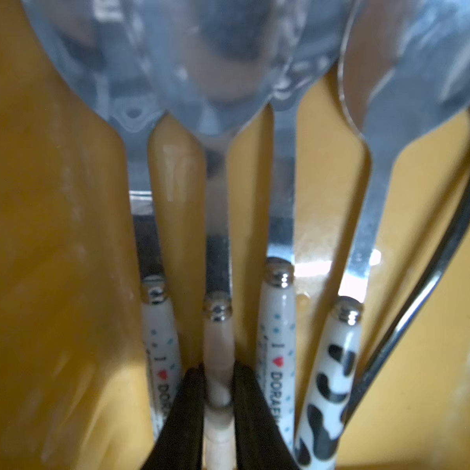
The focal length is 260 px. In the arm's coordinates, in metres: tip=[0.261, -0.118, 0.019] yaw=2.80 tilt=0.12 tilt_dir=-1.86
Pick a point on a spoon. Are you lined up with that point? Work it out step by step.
Spoon: pixel (428, 53)
Spot straight below the gripper: (215, 377)
Offset right in the image ≈ 0.046 m
Offset up in the image ≈ 0.094 m
Image right, in the arm's axes = (cos(yaw), sin(yaw)) = (cos(2.80), sin(2.80)) = (-0.942, 0.335)
Image up, in the arm's axes = (-sin(yaw), cos(yaw)) = (-0.335, -0.942)
Move = offset right · image right + offset up · image up = 0.046 · (-0.942, 0.335) + 0.094 · (-0.335, -0.942) = (-0.075, -0.073) m
Goal = tip + move = (0.261, -0.118) + (-0.075, -0.073) = (0.186, -0.191) m
Length of the move = √((-0.075)² + (-0.073)²) = 0.105 m
Lined up (within 0.02 m)? 0.105 ≥ 0.02, so no
